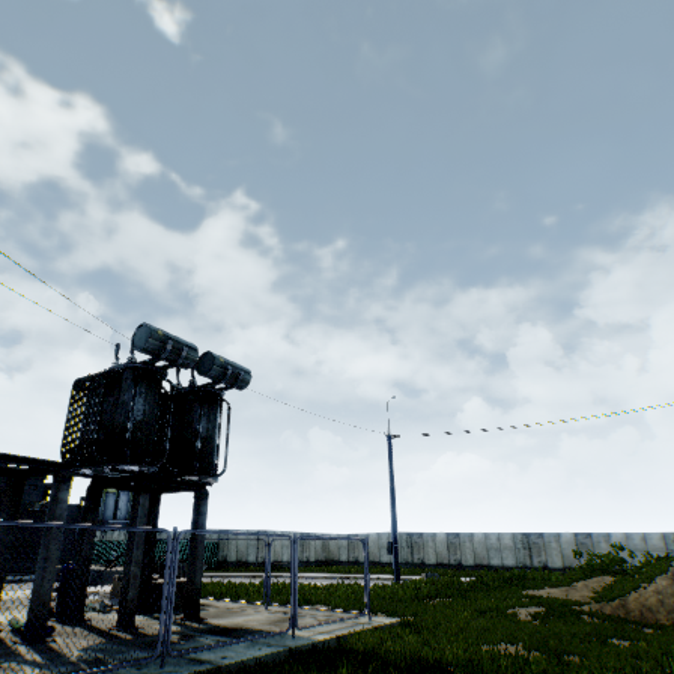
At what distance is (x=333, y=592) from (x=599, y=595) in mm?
8726

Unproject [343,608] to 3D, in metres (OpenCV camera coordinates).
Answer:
(0.18, 8.92, 15.13)

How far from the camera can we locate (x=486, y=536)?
44.8m

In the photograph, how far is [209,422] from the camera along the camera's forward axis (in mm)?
14563

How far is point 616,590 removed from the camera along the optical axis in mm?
15388

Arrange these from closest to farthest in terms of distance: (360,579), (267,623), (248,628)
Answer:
(248,628), (267,623), (360,579)

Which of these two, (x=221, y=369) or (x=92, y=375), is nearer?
(x=92, y=375)

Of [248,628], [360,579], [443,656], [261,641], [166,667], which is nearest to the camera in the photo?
[166,667]

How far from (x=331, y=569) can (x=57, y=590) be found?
107 ft

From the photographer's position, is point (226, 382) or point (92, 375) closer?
point (92, 375)

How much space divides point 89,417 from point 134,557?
150 inches

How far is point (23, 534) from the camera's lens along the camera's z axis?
31.9 m

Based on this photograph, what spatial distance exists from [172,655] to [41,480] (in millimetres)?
33314

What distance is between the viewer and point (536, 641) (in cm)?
1039

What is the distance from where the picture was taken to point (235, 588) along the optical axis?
1952 cm

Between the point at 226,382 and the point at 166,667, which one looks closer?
the point at 166,667

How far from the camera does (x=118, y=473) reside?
12773mm

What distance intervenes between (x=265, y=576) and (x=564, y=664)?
9474 millimetres

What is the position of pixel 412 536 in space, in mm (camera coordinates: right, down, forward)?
(7492, 20490, 48160)

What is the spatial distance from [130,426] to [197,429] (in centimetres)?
243

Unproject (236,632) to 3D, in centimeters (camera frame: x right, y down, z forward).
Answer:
(-238, 703, 1072)

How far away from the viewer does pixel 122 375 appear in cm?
1295

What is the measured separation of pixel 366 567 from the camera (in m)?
13.7
